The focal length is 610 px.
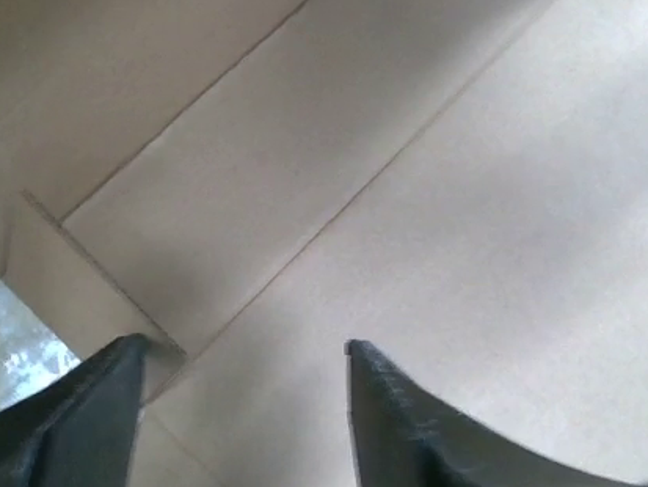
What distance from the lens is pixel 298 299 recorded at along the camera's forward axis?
0.650 feet

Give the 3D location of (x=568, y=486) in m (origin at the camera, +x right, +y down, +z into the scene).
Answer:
(0.026, 0.026, 0.067)

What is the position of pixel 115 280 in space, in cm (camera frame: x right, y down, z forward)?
(-6.5, 1.1, 18.5)

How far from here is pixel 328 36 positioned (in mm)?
214

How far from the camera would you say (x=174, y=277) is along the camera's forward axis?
0.620 ft

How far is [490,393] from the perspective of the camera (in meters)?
0.207

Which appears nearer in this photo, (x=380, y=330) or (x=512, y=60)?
(x=380, y=330)

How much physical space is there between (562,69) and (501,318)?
0.095 metres

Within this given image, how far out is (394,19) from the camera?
0.220 meters

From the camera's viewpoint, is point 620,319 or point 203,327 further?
point 620,319

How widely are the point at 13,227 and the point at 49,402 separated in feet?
0.269

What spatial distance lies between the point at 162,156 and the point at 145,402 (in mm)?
78

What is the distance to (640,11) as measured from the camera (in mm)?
243

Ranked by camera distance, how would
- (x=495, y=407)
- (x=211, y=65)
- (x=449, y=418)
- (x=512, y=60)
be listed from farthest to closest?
(x=512, y=60), (x=495, y=407), (x=211, y=65), (x=449, y=418)

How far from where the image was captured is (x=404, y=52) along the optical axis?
21.9 centimetres

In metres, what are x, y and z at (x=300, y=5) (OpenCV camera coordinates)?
(-0.008, -0.081, 0.208)

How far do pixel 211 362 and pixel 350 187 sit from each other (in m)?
0.073

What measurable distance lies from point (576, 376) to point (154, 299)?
0.475 feet

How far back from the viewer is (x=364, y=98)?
21.3 cm

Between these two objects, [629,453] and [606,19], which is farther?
[606,19]

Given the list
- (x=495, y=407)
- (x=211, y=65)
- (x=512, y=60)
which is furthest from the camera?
(x=512, y=60)

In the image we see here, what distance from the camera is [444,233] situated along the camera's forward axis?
0.212 m

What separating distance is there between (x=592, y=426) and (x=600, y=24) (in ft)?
0.484
